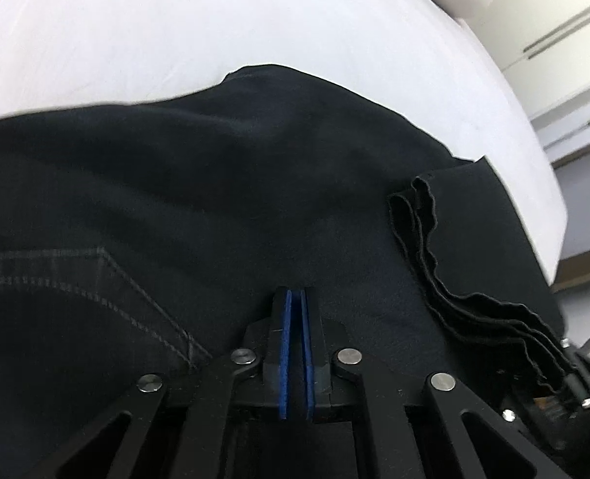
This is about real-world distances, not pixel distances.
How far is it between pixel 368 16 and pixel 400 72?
0.413 ft

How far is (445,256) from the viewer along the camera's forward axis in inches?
7.23

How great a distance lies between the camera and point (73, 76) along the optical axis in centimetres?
11.6

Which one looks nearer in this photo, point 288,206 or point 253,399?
point 253,399

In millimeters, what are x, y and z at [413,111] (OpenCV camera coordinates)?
(125, -133, 284)

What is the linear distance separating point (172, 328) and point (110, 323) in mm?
24

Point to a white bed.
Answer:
(132, 27)

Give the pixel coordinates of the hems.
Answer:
[459, 276]

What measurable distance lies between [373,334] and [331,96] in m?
0.146

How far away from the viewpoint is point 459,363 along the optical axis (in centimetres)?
16.7

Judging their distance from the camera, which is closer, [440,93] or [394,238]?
[394,238]

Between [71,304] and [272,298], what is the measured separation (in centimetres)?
8.2

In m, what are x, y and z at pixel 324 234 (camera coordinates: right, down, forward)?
(0.015, -0.003, 0.152)

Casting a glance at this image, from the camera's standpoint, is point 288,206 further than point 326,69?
No

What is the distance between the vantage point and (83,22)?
0.126 metres

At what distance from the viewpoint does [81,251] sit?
0.308 ft

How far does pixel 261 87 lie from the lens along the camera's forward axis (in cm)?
15.7

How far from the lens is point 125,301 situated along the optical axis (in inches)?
3.89

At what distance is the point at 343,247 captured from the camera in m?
0.156
